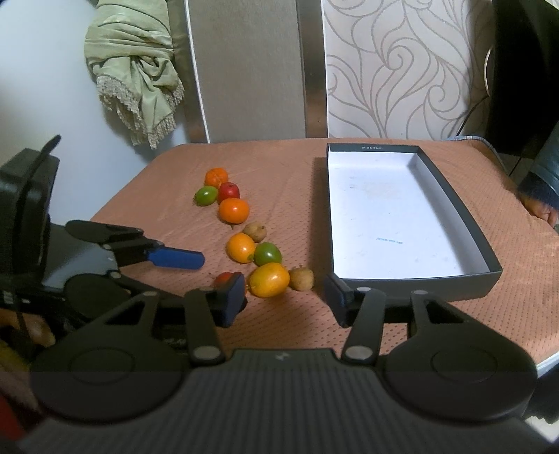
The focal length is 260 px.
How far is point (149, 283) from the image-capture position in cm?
26.2

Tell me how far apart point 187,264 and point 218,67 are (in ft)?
1.81

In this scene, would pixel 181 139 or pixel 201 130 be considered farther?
pixel 181 139

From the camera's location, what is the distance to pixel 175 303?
0.08 metres

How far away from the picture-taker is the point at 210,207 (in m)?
0.38

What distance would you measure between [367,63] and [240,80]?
33.2 centimetres

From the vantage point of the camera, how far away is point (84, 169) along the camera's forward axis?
52.0 cm

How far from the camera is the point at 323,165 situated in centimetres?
46.3

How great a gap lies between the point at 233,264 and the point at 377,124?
1.917ft

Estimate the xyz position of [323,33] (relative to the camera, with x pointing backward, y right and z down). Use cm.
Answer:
(-48.7, 9.1, -42.4)

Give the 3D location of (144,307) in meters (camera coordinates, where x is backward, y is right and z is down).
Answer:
(-0.075, -0.048, 0.031)

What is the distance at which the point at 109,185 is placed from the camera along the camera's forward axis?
24.28 inches

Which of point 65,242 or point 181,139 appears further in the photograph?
point 181,139

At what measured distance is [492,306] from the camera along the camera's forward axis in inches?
7.51

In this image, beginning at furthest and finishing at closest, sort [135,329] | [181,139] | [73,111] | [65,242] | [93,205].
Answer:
[181,139] > [93,205] > [73,111] > [65,242] > [135,329]

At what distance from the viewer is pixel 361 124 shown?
672 millimetres

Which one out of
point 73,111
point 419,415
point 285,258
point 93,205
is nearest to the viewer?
point 419,415

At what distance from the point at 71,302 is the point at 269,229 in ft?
0.83

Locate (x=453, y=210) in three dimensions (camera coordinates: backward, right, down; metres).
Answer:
(-0.293, 0.225, -0.008)

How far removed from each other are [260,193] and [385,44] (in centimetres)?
51.9

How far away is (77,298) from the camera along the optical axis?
0.10m

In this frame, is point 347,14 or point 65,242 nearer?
point 65,242

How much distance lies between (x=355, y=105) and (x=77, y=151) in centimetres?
74.4
